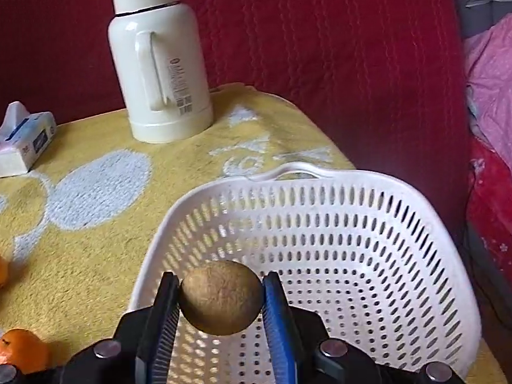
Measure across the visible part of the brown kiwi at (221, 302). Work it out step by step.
Physical span ≈ 2.6 cm
Edges: (221, 260), (221, 335)
Apparent span = 335 − 260 = 75 px
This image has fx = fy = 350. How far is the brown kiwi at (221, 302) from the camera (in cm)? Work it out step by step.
Distance = focal length × physical span ÷ apparent span = 350 × 2.6 ÷ 75 = 12.1 cm
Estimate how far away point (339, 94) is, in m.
0.920
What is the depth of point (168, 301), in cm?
10.4
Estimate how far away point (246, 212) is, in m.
0.238
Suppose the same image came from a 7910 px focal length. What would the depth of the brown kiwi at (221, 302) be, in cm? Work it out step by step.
Distance = focal length × physical span ÷ apparent span = 7910 × 2.6 ÷ 75 = 274.2 cm
